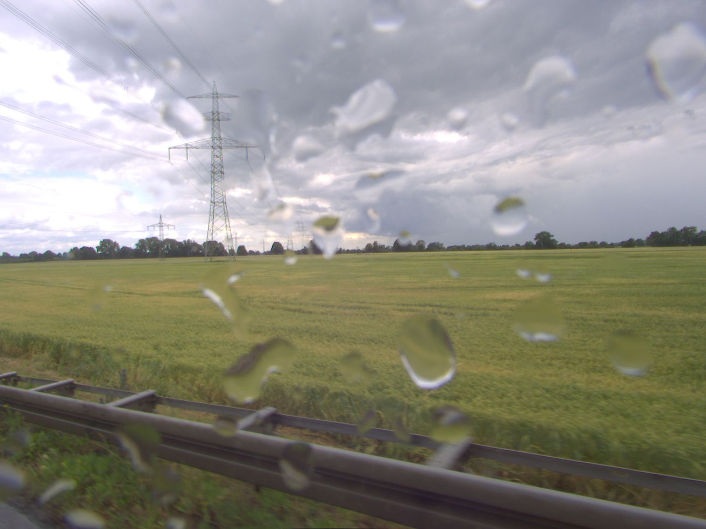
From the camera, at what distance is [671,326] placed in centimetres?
1457

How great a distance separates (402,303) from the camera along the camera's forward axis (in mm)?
21390

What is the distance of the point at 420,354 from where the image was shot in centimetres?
1072

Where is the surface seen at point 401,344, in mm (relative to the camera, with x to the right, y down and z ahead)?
(1308, 2110, 11855)

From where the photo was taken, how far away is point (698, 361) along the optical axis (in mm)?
9764

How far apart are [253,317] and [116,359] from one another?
7.67 metres

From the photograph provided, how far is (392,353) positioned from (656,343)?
6.92 m

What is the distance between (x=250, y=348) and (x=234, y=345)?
2.01 feet

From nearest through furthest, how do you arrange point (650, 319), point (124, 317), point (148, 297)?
point (650, 319)
point (124, 317)
point (148, 297)

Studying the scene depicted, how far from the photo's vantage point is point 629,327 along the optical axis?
47.3 feet

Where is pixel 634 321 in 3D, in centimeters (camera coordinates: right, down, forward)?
(978, 192, 1552)

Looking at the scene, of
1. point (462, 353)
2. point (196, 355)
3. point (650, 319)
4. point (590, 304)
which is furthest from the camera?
point (590, 304)

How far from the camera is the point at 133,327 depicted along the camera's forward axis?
14671 millimetres

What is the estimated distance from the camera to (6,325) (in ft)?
44.7

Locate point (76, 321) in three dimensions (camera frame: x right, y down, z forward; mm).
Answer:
(-10217, 2031, 15501)

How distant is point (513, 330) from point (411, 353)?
450 centimetres

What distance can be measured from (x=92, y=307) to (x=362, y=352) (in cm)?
1702

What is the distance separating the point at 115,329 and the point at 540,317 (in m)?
15.2

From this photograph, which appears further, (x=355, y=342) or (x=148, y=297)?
(x=148, y=297)

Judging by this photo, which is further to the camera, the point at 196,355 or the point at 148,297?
the point at 148,297

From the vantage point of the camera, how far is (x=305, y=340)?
12.7m

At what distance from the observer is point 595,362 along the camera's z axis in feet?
32.3

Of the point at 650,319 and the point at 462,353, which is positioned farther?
the point at 650,319
